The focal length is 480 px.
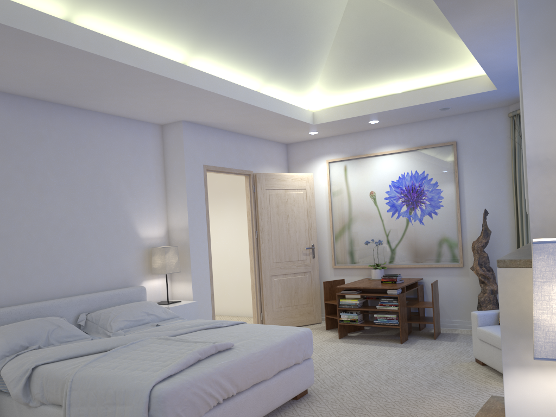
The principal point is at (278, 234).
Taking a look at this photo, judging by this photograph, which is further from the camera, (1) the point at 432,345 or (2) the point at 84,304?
(1) the point at 432,345

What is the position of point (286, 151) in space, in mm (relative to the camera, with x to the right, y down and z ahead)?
(119, -1171, 6821)

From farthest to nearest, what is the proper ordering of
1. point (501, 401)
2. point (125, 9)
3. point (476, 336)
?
point (476, 336), point (125, 9), point (501, 401)

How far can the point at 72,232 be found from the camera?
4.26 m

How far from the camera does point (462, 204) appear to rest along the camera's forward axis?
5.59 m

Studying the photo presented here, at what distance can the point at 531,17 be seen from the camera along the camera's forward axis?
62.6 inches

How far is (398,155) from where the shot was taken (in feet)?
19.6

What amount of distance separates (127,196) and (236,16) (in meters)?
2.03

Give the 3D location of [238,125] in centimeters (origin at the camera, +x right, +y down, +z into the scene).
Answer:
(-45, -124, 547)

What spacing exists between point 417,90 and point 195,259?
293 centimetres

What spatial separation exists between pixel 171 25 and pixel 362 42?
2.04m

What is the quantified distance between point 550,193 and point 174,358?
2191 mm

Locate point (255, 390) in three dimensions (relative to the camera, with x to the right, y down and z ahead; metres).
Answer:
(-0.14, 1.00, 3.08)

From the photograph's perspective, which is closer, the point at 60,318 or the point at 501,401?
the point at 501,401

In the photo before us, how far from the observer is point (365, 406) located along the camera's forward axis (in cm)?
340

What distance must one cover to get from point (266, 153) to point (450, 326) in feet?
10.4

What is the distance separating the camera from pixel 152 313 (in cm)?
433

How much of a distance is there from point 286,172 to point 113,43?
377 cm

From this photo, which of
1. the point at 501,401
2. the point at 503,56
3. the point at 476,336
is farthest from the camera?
the point at 476,336

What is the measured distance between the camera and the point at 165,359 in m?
2.89

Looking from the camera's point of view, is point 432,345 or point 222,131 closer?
point 432,345

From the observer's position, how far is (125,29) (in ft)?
11.2

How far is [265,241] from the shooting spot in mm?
6118
